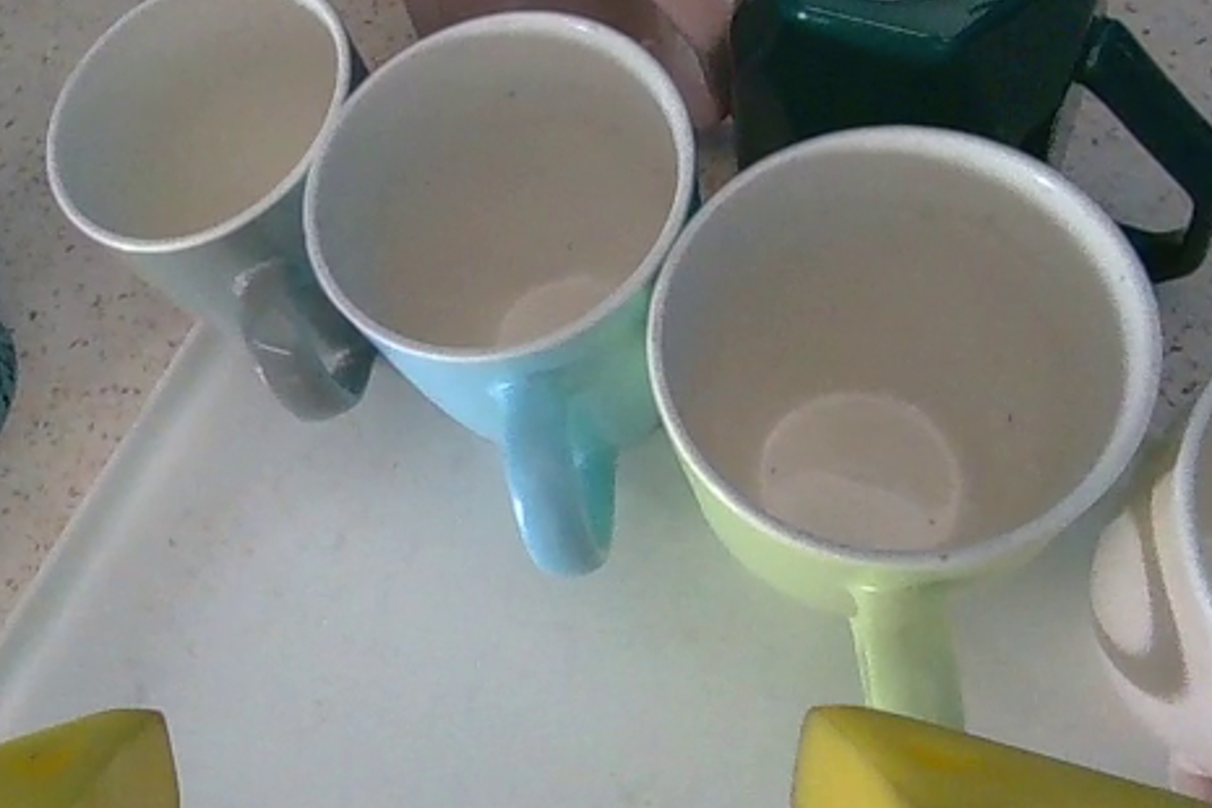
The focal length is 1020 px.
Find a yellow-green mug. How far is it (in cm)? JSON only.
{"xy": [908, 324], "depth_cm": 23.0}
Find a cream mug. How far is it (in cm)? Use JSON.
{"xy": [1197, 564], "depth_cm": 14.8}
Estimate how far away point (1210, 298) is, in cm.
26.1
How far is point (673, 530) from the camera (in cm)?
27.5
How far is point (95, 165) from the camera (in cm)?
25.8
